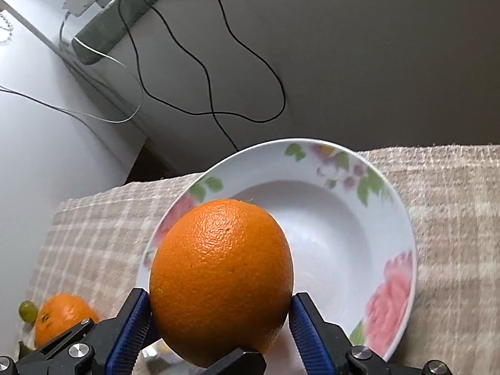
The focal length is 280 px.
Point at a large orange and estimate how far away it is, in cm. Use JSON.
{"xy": [221, 281], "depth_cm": 9.8}
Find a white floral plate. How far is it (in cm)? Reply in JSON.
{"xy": [343, 219], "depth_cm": 15.1}
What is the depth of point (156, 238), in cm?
21.0
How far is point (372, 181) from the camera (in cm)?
13.4
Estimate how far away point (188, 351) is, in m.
0.105
